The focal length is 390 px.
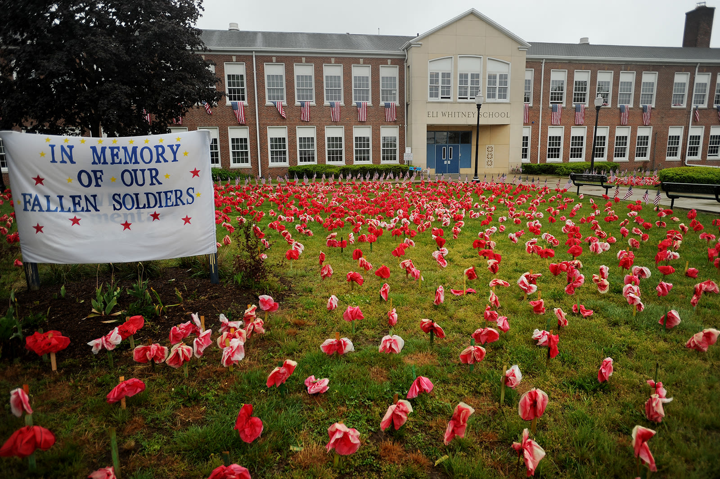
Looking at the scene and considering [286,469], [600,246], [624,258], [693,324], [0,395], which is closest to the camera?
[286,469]

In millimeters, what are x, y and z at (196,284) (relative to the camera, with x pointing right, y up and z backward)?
(-1998, -554, -4754)

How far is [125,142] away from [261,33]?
28758 mm

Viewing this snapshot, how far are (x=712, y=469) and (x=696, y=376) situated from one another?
3.37 feet

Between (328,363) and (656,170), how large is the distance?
35.1 metres

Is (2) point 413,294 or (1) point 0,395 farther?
(2) point 413,294

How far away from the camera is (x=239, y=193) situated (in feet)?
43.3

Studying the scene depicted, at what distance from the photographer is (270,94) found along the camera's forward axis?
26.9 m

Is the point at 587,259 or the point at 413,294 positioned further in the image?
the point at 587,259

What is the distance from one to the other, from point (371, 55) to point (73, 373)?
2814 cm

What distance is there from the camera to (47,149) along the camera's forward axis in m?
4.02

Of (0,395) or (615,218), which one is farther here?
(615,218)

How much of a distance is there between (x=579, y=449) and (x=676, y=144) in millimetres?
41237

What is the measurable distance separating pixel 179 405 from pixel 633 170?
3623 centimetres

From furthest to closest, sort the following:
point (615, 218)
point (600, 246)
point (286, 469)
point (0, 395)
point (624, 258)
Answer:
point (615, 218)
point (600, 246)
point (624, 258)
point (0, 395)
point (286, 469)

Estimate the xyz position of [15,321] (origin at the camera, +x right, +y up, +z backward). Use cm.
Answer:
(-295, -70, -332)

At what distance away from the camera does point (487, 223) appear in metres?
7.38

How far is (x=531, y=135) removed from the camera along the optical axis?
30719 mm

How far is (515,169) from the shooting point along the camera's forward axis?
29562mm

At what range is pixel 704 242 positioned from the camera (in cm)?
673

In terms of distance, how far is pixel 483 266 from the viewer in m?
5.69

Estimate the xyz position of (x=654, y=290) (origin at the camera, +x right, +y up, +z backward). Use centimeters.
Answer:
(348, -60, -459)

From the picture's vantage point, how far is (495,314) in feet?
10.9
